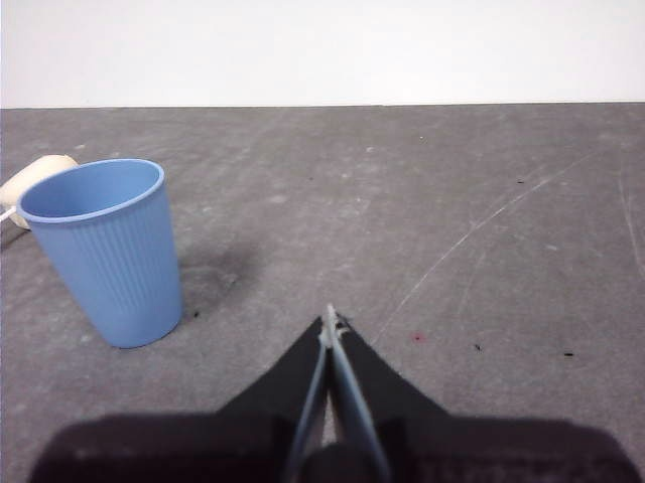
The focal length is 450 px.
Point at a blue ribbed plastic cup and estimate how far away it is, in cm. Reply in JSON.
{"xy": [97, 215], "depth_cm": 24.3}
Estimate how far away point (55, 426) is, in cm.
25.9
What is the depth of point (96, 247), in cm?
25.3
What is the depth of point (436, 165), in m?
0.523
